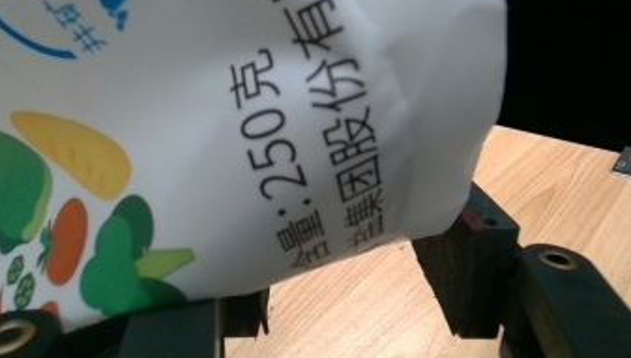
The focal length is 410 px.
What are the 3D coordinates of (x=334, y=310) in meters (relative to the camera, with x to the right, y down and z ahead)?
(0.011, 0.075, 0.236)

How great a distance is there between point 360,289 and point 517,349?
7.08 inches

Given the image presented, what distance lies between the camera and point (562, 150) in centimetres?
35.6

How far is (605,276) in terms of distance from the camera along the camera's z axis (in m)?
0.241

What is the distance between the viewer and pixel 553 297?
0.203 feet

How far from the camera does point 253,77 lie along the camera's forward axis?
0.156ft

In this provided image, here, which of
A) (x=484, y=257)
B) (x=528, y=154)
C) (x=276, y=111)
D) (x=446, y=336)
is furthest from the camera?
(x=528, y=154)

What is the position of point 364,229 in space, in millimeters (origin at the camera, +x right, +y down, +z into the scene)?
(7, 7, 61)

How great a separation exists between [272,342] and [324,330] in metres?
0.029

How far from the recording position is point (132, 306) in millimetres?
59

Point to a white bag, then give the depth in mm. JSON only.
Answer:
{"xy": [218, 104], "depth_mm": 49}

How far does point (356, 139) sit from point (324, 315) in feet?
0.657

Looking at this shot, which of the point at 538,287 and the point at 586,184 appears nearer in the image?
the point at 538,287

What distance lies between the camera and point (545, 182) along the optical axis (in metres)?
0.321

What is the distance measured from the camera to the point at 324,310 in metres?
0.237

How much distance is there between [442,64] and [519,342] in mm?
52

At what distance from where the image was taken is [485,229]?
0.235 ft

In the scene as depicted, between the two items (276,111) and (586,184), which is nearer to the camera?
(276,111)
